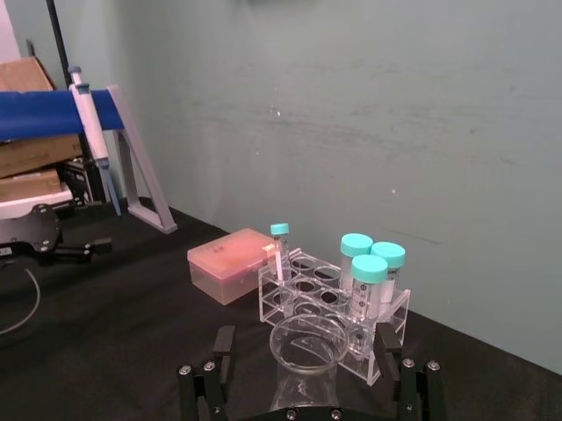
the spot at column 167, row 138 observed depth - 127 cm
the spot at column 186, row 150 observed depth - 121 cm
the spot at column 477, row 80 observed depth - 56 cm
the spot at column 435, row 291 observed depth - 72 cm
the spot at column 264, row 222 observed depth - 104 cm
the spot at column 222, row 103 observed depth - 101 cm
